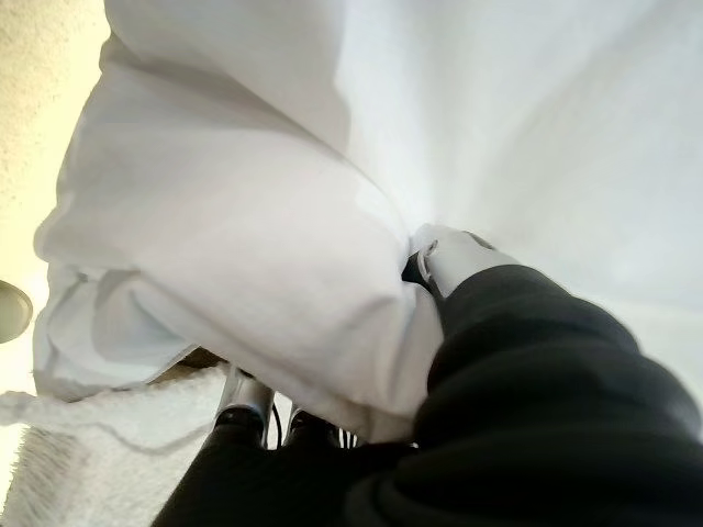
Work out how far the duvet at [243, 253] is from the camera's viewpoint. Report lengths in mm. Around 86 millimetres.
Could you work out the distance between the duvet at [243, 253] and the point at [37, 271] in mm? Around 382 millimetres.
How far back from the lens is the point at [37, 271] in mm? Around 338 millimetres.
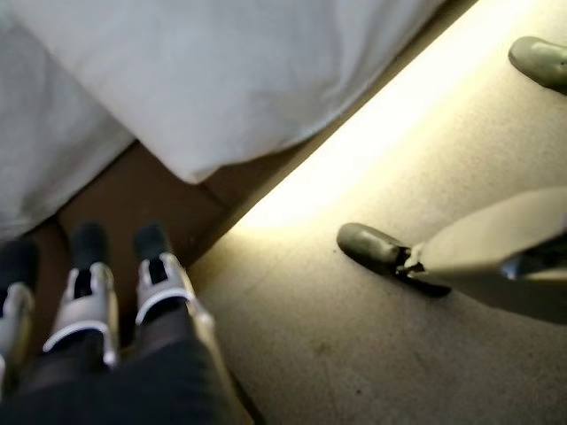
Work out how far the point at [366, 277] is from the camera's viewpoint. Report lengths in mm. Around 492 millimetres.
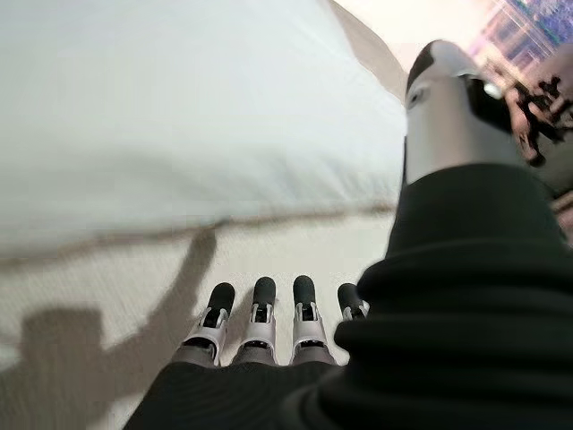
Work out how far the point at [332, 285] is from the camera's viewpoint. Report lengths in mm. Around 233 millimetres.
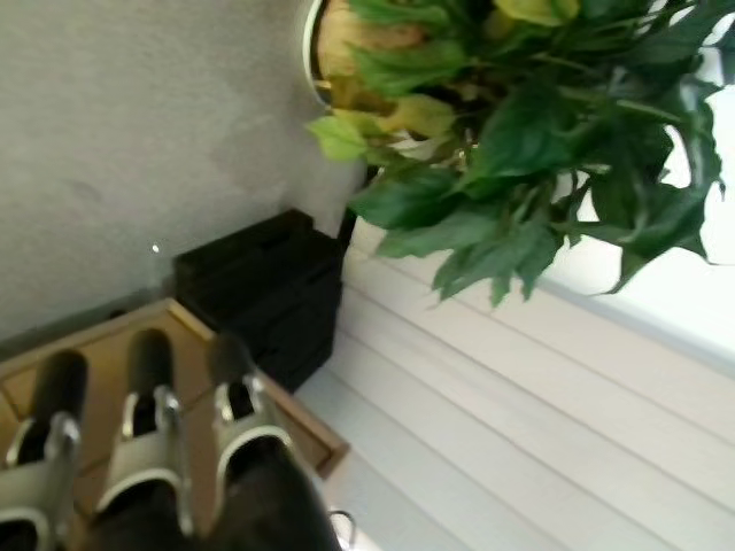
Work out how far the point at [296, 233] is from the camera's viewpoint. Report lengths in mm. Around 561 millimetres.
